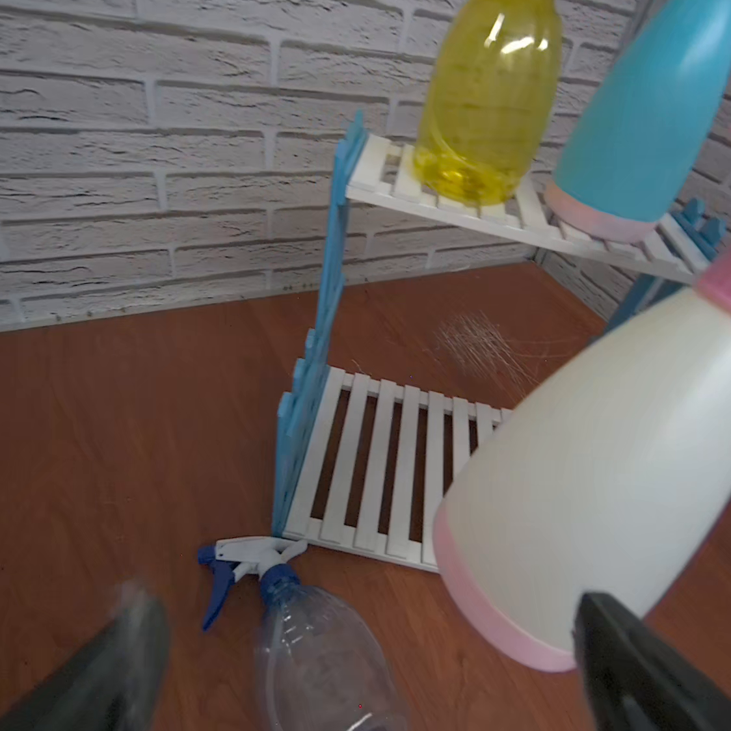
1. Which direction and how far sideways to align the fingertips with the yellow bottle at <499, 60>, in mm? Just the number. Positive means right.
70
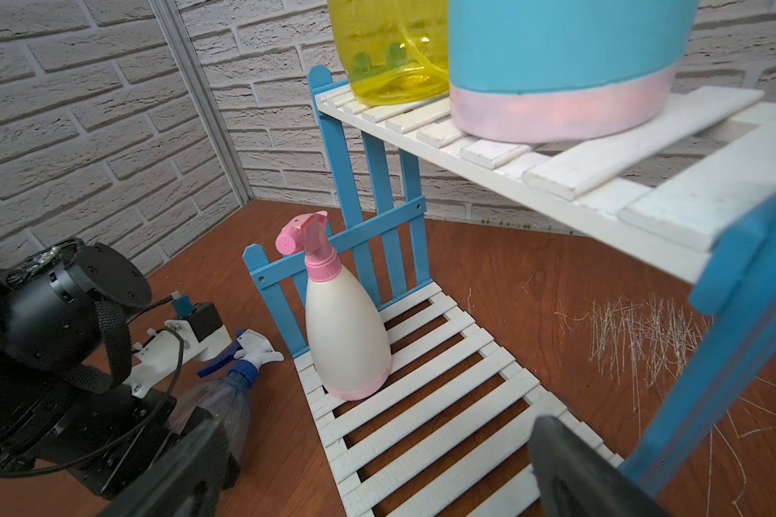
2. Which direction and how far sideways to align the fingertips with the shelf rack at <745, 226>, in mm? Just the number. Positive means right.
73
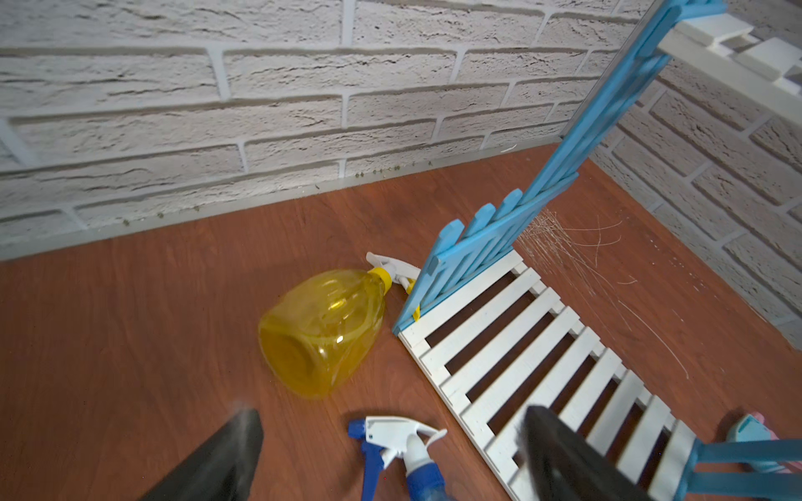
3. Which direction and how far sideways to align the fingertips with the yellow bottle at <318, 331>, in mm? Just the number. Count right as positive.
-61
